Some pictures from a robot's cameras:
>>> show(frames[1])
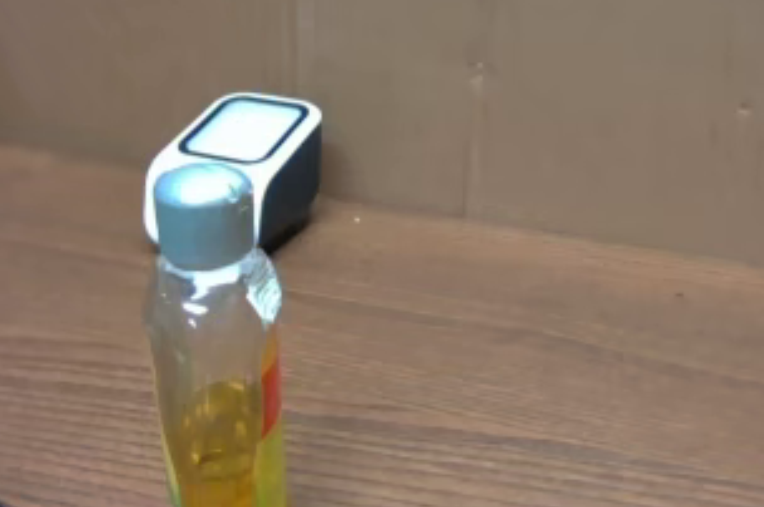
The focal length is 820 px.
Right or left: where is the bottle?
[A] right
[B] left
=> B
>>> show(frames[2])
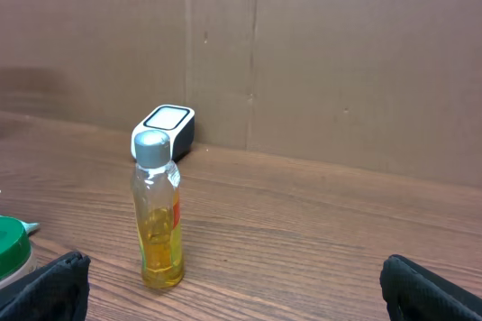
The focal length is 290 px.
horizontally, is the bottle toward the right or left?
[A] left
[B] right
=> A
